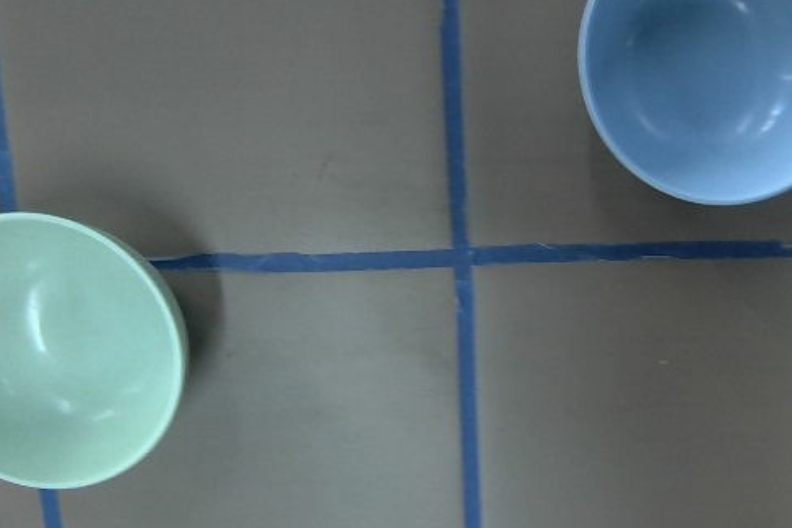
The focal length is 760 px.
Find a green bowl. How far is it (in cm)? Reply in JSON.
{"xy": [66, 343], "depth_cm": 40.6}
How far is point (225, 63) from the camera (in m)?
0.394
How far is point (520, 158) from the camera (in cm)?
40.6
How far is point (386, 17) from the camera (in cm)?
39.2
